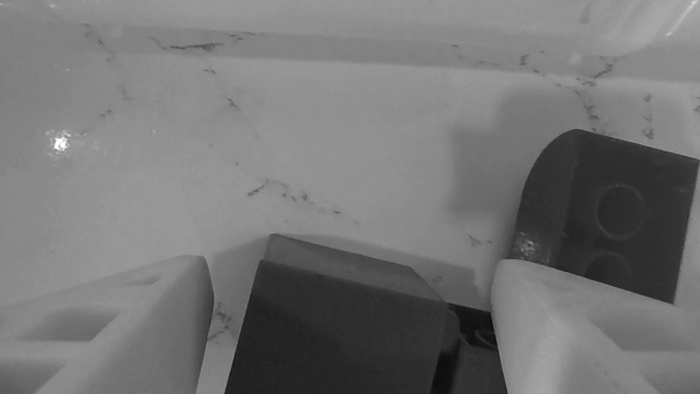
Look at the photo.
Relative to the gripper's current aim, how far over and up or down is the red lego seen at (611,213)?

right: 59 mm; up: 7 mm

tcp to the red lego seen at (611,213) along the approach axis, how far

15 mm

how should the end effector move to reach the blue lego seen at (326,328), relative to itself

left: 5 mm; down: 1 mm; back: 11 mm

